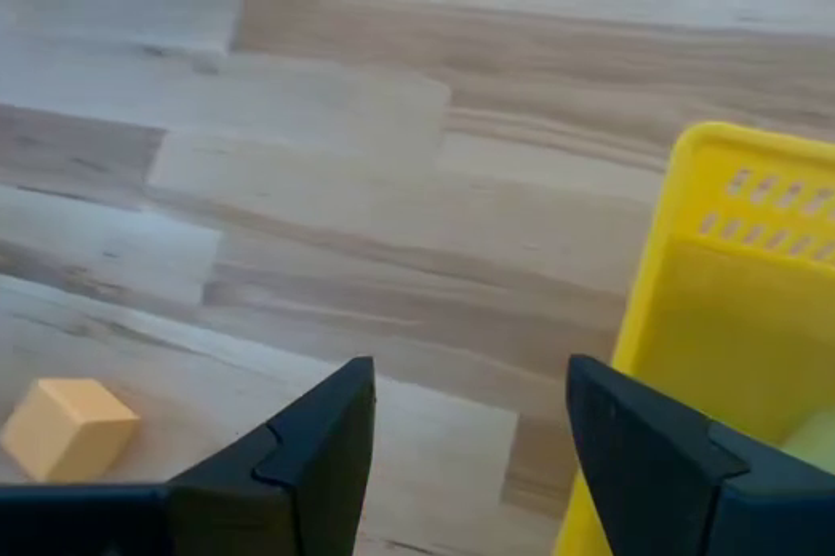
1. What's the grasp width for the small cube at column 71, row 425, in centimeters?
approx. 4.3 centimeters
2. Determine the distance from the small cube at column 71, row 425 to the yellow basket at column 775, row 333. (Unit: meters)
approx. 0.260 meters
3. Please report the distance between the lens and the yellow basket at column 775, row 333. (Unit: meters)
approx. 0.178 meters
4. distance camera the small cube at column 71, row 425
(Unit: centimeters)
approx. 19.8 centimeters
